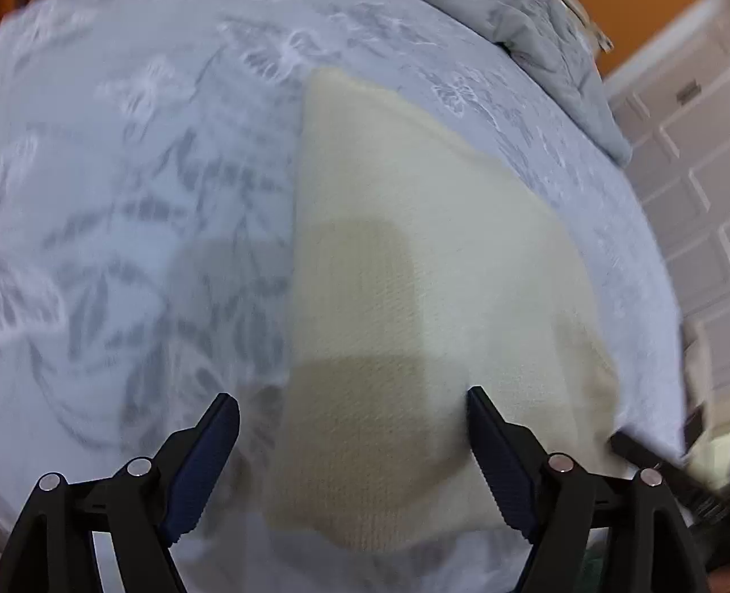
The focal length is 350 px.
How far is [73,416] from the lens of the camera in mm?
100

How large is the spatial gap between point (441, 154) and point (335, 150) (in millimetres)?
66

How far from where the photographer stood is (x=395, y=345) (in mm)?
113

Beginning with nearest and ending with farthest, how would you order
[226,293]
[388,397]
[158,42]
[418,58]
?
1. [388,397]
2. [226,293]
3. [158,42]
4. [418,58]

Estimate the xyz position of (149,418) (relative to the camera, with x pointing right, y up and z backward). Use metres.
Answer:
(-0.089, -0.051, -0.118)

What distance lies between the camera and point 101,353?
0.116 meters

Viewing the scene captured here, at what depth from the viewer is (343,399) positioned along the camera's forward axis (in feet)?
0.340

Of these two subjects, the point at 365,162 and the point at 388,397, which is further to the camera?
the point at 365,162

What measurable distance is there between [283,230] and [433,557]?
207 millimetres

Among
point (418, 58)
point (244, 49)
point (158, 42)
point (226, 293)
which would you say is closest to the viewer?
point (226, 293)

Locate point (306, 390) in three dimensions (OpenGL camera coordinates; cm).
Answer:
(-1.9, -3.0, -10.8)

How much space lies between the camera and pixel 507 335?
0.151 metres

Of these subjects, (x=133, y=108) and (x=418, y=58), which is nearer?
(x=133, y=108)

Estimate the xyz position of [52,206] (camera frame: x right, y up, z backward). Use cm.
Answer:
(-15.8, 4.7, -12.0)

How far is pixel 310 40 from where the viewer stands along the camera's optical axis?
0.290 meters

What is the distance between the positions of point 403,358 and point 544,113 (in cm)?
85.4

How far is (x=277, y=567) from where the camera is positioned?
119mm

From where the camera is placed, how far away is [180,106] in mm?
180

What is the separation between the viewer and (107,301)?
125mm

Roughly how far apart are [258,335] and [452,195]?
0.390 ft

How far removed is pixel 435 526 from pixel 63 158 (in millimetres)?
249

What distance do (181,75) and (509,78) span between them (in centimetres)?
77.4

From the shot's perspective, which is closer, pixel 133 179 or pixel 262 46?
pixel 133 179
